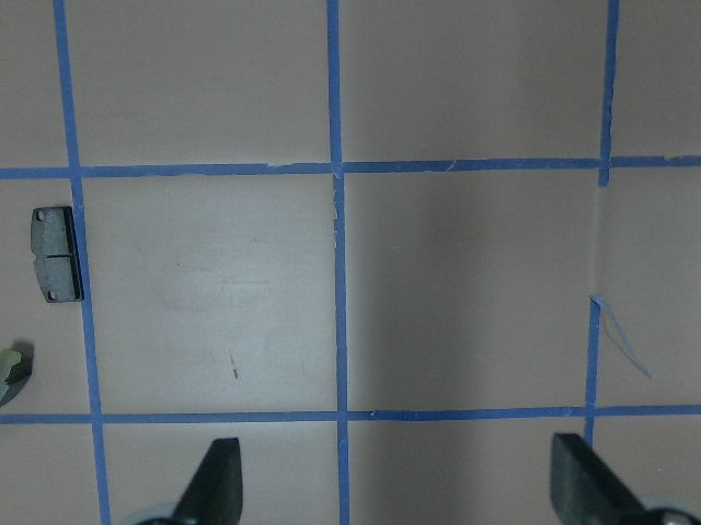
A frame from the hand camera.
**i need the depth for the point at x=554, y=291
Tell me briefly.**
Relative to the camera, the point at x=554, y=291 sits at a depth of 47.6 cm.

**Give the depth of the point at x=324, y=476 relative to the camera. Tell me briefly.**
From the viewpoint of this photo, the point at x=324, y=476 is 50.4 cm away.

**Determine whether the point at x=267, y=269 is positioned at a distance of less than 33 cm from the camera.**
no

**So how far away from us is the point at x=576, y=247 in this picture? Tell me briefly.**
From where the picture was taken, the point at x=576, y=247 is about 47.0 cm away.

